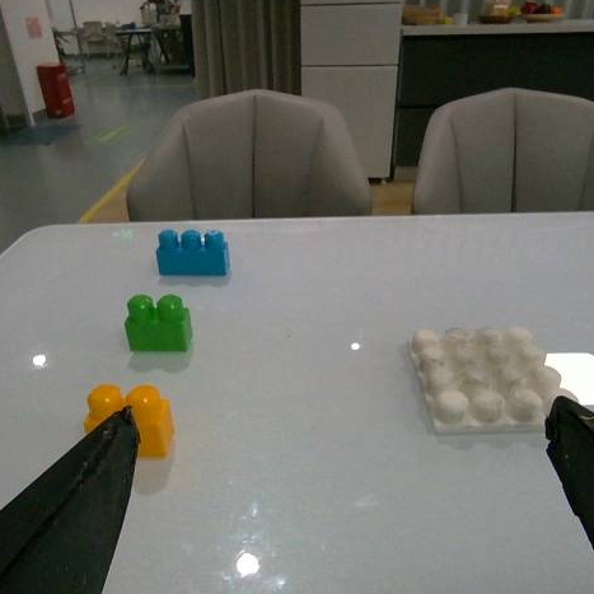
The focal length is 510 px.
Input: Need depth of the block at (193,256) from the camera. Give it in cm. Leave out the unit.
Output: 70.6
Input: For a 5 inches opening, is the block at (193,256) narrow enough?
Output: Yes.
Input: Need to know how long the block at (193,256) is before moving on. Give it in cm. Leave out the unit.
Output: 10.1
